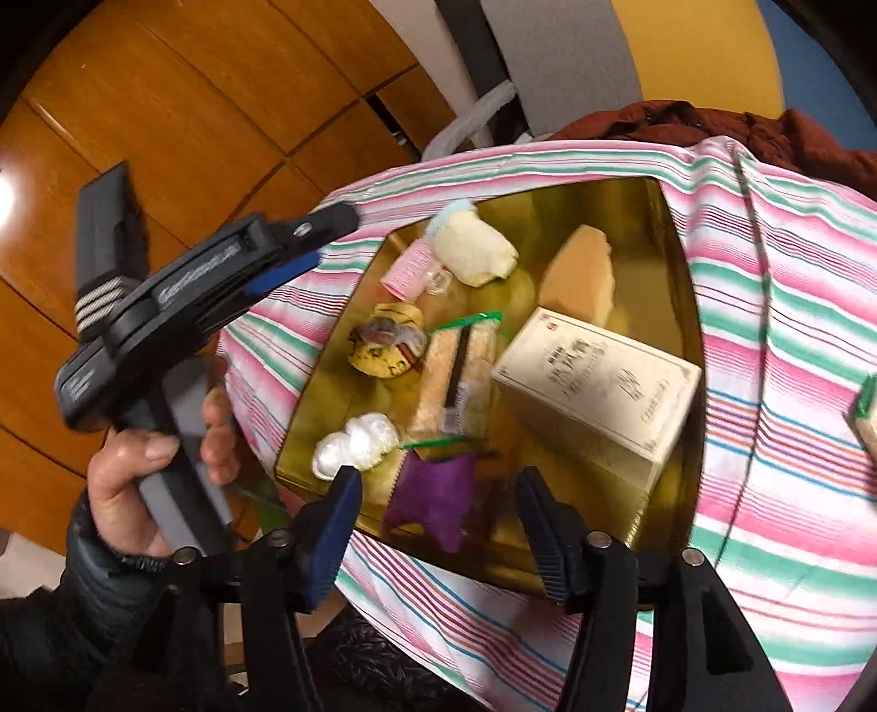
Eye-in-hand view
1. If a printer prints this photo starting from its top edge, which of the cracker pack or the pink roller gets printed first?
The pink roller.
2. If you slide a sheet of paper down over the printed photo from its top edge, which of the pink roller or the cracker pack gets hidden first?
The pink roller.
